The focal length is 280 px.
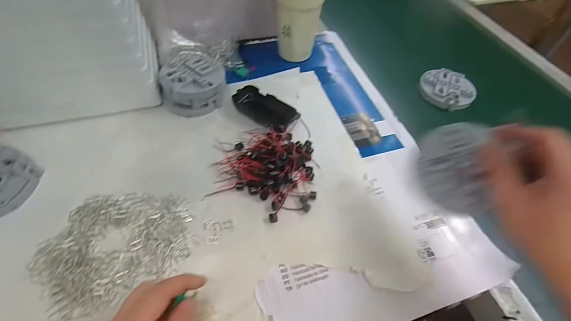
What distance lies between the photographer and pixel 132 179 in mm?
397

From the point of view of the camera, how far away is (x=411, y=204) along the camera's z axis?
1.305ft

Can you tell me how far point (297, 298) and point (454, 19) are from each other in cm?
78.7

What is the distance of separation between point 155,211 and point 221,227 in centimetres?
9.2

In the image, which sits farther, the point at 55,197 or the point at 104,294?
the point at 55,197

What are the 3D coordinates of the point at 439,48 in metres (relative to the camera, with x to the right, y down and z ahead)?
(0.427, -0.312, 0.770)

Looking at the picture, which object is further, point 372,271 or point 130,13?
point 130,13

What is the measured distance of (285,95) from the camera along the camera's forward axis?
1.680 ft

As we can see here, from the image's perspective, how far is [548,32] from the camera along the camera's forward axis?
1.630m

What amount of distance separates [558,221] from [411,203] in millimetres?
174

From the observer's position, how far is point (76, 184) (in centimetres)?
38.4

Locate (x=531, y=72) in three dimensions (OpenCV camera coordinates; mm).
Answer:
(554, -197, 626)

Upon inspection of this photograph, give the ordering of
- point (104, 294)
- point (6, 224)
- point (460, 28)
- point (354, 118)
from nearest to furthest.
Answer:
point (104, 294), point (6, 224), point (354, 118), point (460, 28)

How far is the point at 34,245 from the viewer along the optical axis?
0.336 m

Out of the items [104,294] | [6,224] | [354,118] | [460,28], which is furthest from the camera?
[460,28]

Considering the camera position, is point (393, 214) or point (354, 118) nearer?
point (393, 214)

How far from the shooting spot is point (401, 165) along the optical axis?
0.430 metres

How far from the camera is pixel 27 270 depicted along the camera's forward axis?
12.60 inches

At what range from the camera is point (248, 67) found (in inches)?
21.75

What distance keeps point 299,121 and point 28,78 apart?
39.1 cm

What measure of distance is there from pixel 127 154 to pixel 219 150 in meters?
0.133

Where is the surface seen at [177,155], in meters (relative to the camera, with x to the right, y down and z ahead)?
(-0.165, -0.007, 0.423)

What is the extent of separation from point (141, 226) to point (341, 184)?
27.7 centimetres
